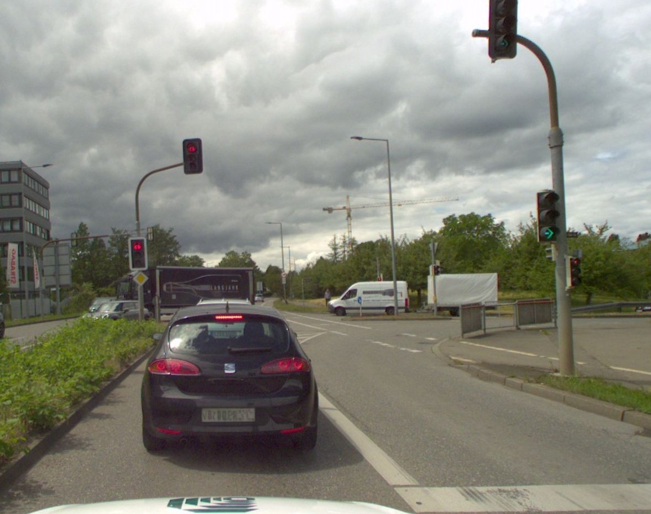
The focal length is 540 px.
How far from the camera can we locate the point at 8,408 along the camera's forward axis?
5058mm

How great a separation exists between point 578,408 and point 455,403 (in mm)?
1421

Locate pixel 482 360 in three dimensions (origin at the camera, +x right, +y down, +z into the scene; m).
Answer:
(3.06, 2.14, 12.00)

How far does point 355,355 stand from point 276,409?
917 centimetres

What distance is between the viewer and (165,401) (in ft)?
15.1

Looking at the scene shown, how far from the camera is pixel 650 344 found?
16137mm

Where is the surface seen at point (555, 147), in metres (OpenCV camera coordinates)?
(3.56, -1.73, 10.00)

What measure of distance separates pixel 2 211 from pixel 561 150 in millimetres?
73130

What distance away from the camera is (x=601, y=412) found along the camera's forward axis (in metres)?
7.45

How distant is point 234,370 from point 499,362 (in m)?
8.70

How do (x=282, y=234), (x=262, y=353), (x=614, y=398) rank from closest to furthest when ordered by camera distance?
(x=262, y=353) → (x=614, y=398) → (x=282, y=234)

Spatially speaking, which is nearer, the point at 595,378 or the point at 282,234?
the point at 595,378

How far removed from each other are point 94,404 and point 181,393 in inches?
116

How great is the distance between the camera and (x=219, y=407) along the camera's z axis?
182 inches

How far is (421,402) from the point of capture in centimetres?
795

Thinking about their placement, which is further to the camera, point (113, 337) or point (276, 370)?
point (113, 337)

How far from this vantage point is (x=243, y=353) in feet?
15.8

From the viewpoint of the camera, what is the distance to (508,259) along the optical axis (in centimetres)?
5444

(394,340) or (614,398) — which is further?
(394,340)

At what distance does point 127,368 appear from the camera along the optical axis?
992cm

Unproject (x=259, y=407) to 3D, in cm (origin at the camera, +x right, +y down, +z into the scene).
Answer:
(-61, 133, 470)

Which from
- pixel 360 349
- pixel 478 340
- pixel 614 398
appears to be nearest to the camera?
pixel 614 398

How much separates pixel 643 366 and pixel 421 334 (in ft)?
28.5
